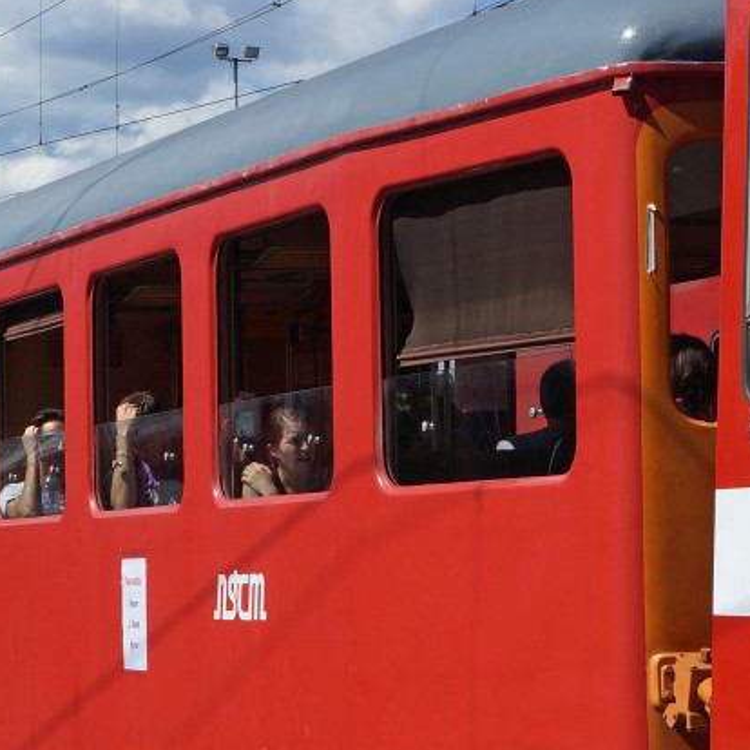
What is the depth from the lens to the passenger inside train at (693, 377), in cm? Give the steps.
Opposite edges: (692, 335), (692, 419)
True span across the line of sight: about 22.0 cm
Apparent span = 419 - 335 = 84 px
Focal length: about 2530 px
Depth = focal length * true span / apparent span = 2530 * 22.0 / 84 = 662.6 cm
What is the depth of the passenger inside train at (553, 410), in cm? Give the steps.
Opposite edges: (557, 361), (557, 475)
True span across the line of sight: about 31.1 cm
Apparent span = 475 - 361 = 114 px
Depth = focal length * true span / apparent span = 2530 * 31.1 / 114 = 690.2 cm
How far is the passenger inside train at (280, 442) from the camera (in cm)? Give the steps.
Opposite edges: (285, 397), (285, 495)
True span across the line of sight: about 31.8 cm
Apparent span = 495 - 397 = 98 px
Depth = focal length * true span / apparent span = 2530 * 31.8 / 98 = 821.0 cm
